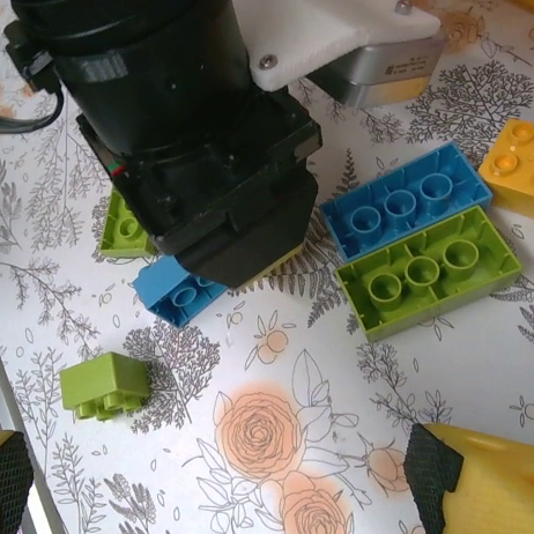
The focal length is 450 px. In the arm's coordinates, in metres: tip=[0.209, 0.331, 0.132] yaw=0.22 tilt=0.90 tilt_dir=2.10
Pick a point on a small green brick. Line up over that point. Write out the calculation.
Small green brick: pixel (105, 386)
Where the gripper would land: (316, 456)
Error right in the image ≈ -0.088 m
Error up in the image ≈ 0.033 m
Image right, in the arm's axes = (cos(yaw), sin(yaw)) = (cos(0.22), sin(0.22)) = (0.976, 0.218)
Image up, in the arm's axes = (-sin(yaw), cos(yaw)) = (-0.218, 0.976)
Move = error right * image right + error up * image up = -0.088 * (0.976, 0.218) + 0.033 * (-0.218, 0.976) = (-0.093, 0.013) m
Target = tip + move = (0.209, 0.331) + (-0.093, 0.013) = (0.116, 0.344) m
Length of the move = sqrt((-0.093)^2 + 0.013^2) = 0.094 m
Lined up before moving (within 0.02 m)? 0.094 >= 0.02, so no
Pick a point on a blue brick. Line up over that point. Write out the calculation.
Blue brick: pixel (434, 187)
Where the gripper would land: (316, 456)
Error right in the image ≈ 0.067 m
Error up in the image ≈ 0.109 m
Image right, in the arm's axes = (cos(yaw), sin(yaw)) = (cos(0.22), sin(0.22)) = (0.976, 0.218)
Image up, in the arm's axes = (-sin(yaw), cos(yaw)) = (-0.218, 0.976)
Move = error right * image right + error up * image up = 0.067 * (0.976, 0.218) + 0.109 * (-0.218, 0.976) = (0.042, 0.121) m
Target = tip + move = (0.209, 0.331) + (0.042, 0.121) = (0.251, 0.452) m
Length of the move = sqrt(0.042^2 + 0.121^2) = 0.128 m
Lined up before moving (within 0.02 m)? 0.128 >= 0.02, so no
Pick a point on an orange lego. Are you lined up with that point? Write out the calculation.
Orange lego: pixel (528, 168)
Where the gripper would land: (316, 456)
Error right in the image ≈ 0.103 m
Error up in the image ≈ 0.106 m
Image right, in the arm's axes = (cos(yaw), sin(yaw)) = (cos(0.22), sin(0.22)) = (0.976, 0.218)
Image up, in the arm's axes = (-sin(yaw), cos(yaw)) = (-0.218, 0.976)
Move = error right * image right + error up * image up = 0.103 * (0.976, 0.218) + 0.106 * (-0.218, 0.976) = (0.077, 0.126) m
Target = tip + move = (0.209, 0.331) + (0.077, 0.126) = (0.286, 0.457) m
Length of the move = sqrt(0.077^2 + 0.126^2) = 0.148 m
Lined up (within 0.02 m)? 0.148 >= 0.02, so no
